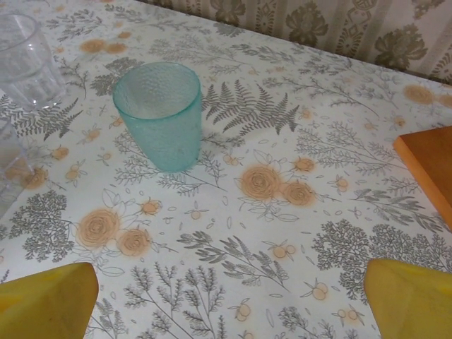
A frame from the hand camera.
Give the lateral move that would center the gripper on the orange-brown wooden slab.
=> right: 21.7 cm
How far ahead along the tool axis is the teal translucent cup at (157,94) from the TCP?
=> 21.9 cm
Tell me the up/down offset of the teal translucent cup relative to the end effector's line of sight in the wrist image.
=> up: 2.1 cm
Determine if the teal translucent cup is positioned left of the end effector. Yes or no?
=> yes
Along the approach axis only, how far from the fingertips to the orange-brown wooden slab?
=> 20.9 cm
